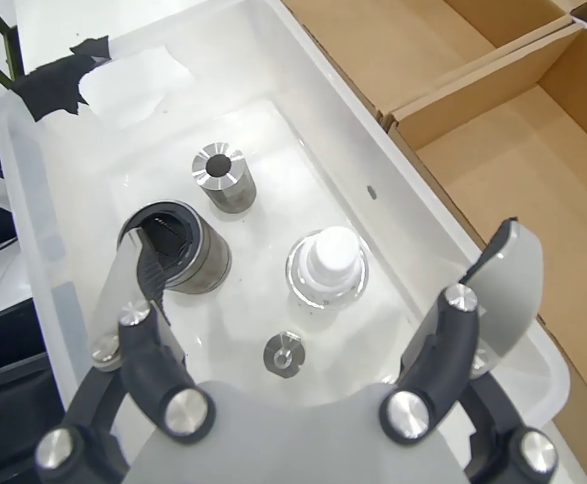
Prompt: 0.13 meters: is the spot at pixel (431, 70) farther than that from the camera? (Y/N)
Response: Y

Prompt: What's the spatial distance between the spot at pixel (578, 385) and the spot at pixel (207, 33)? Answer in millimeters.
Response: 315 millimeters

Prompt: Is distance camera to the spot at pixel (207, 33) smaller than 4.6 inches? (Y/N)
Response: N

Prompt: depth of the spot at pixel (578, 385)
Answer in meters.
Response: 0.147 meters

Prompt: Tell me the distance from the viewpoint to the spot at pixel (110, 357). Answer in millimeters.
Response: 84 millimeters

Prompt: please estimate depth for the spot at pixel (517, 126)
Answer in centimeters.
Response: 24.8 centimeters

